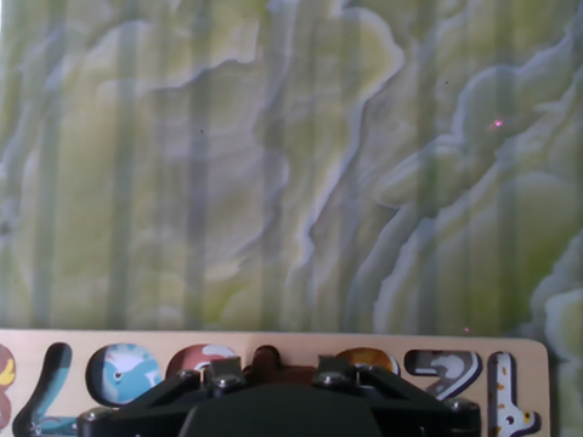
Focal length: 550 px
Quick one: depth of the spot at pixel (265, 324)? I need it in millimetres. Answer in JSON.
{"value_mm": 286}

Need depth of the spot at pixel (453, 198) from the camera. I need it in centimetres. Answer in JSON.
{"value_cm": 28.7}

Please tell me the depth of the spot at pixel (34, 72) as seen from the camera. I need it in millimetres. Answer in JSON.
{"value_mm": 301}

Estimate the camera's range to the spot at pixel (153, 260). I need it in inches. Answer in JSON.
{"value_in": 11.5}

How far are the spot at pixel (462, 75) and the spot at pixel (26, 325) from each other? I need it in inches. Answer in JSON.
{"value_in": 10.5}

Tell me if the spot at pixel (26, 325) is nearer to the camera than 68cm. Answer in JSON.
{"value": true}

